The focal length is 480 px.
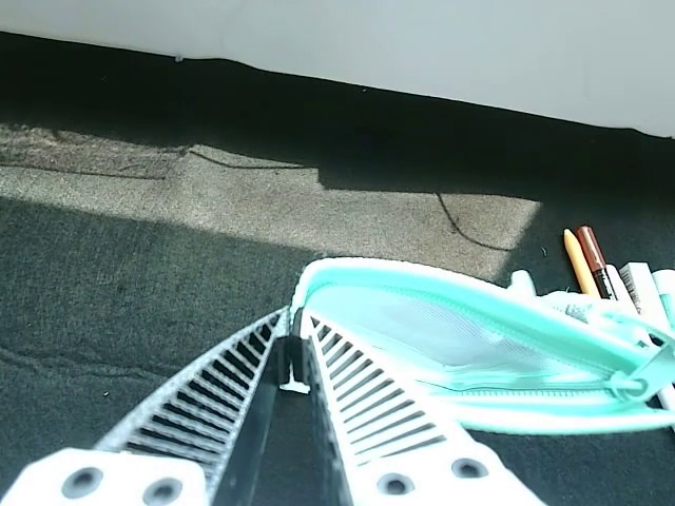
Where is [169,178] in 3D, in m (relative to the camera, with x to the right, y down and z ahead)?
(-0.118, -0.050, 0.350)

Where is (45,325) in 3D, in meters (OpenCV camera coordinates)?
(-0.177, 0.048, 0.298)

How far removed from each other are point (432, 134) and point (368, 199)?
0.085 metres

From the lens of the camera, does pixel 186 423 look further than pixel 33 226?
No

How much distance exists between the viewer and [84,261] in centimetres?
31.6

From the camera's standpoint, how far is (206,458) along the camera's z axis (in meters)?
0.083

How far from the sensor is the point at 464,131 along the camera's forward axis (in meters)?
0.393

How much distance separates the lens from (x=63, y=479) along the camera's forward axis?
0.069m

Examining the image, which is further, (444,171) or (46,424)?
(444,171)

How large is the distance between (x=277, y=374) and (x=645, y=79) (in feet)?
1.374

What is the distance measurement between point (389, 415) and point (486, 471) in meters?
0.021

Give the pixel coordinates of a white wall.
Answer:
(422, 42)

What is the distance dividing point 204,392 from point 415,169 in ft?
1.009

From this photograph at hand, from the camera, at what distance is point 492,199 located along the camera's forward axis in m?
0.367

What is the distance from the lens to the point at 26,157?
1.161ft

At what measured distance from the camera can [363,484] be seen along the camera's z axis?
0.239 feet

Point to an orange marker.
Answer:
[576, 260]

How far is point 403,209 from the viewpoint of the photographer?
0.356 meters

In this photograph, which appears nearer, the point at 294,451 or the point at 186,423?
the point at 186,423
